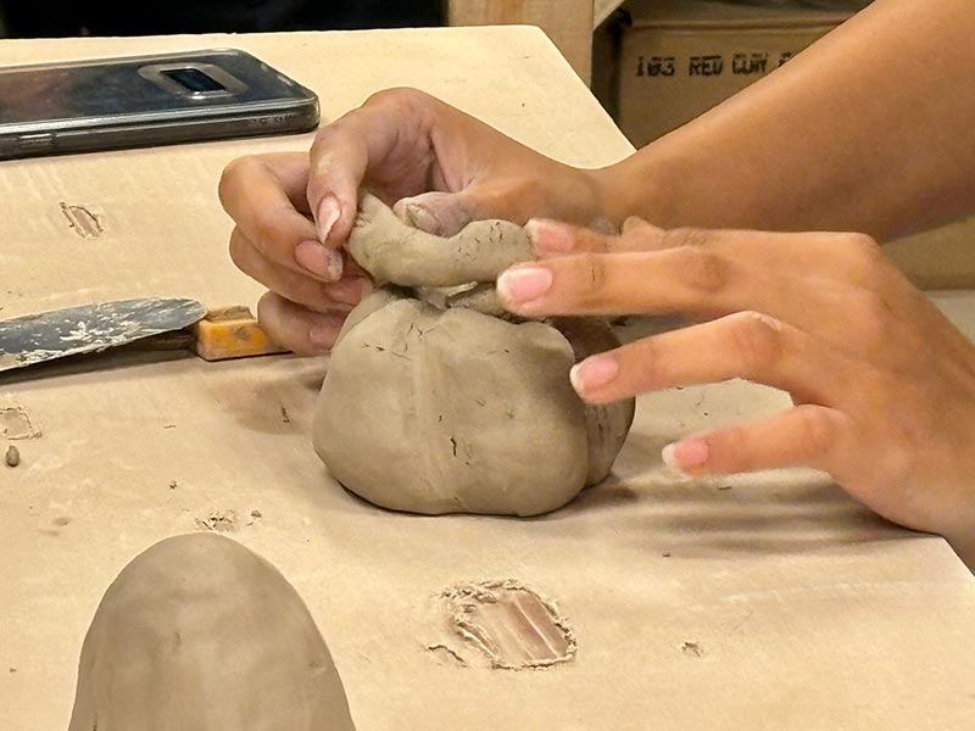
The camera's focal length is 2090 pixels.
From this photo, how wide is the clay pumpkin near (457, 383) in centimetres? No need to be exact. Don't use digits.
Ten centimetres.
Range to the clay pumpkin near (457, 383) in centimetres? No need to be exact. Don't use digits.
Sixty-four centimetres.
